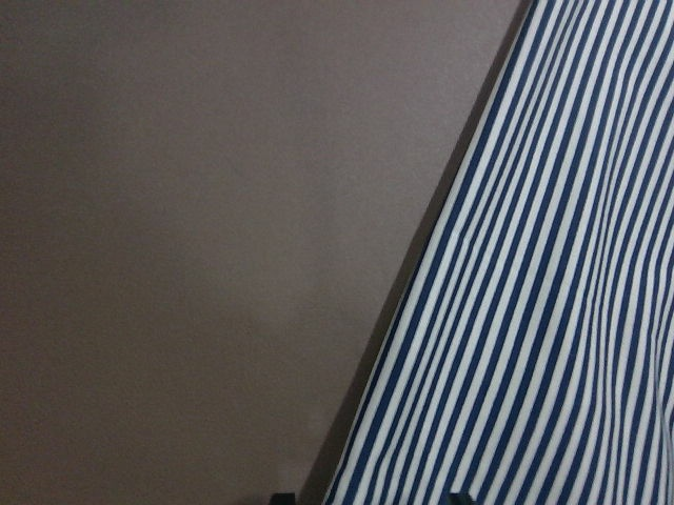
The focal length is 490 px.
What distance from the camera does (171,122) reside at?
15.9 cm

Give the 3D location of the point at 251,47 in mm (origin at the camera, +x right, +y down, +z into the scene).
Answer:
(-30, -71, 168)

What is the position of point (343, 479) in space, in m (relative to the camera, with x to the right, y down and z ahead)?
(0.002, 0.075, 0.163)

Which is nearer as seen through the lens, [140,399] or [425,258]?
[140,399]

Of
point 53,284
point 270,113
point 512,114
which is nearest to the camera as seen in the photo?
point 53,284

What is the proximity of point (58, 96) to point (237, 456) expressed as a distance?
0.13m

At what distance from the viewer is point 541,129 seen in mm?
194

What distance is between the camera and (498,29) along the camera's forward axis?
0.19 metres

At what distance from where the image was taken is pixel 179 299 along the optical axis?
155 mm

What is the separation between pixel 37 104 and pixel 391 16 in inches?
4.89

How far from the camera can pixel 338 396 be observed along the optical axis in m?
0.17

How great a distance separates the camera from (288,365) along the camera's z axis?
0.16 meters

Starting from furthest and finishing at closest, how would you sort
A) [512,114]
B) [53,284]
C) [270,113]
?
1. [512,114]
2. [270,113]
3. [53,284]

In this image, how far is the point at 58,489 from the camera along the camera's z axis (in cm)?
14.2

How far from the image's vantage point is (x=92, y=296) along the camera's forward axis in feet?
0.49

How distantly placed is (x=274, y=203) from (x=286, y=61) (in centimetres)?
5.0

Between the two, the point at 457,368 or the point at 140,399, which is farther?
the point at 457,368

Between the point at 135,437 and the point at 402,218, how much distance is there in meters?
0.11

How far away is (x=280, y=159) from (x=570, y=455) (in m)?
0.15

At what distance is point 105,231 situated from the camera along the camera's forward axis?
0.15 meters

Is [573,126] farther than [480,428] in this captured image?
Yes

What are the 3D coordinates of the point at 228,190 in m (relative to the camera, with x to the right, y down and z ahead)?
(-0.036, -0.021, 0.162)

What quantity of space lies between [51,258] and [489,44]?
174 millimetres
